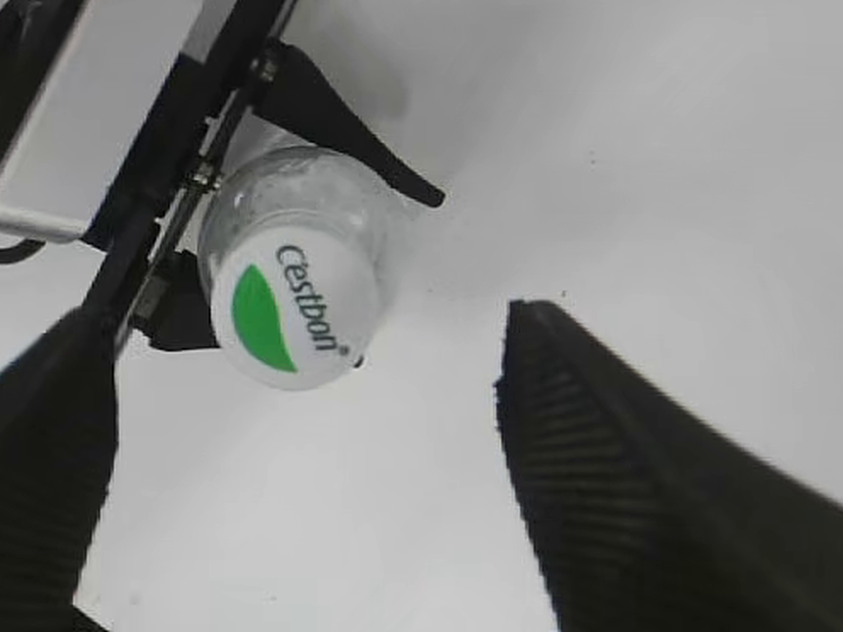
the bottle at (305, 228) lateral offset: 0.001 m to the left
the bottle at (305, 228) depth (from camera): 0.160 m
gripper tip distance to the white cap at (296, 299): 0.037 m
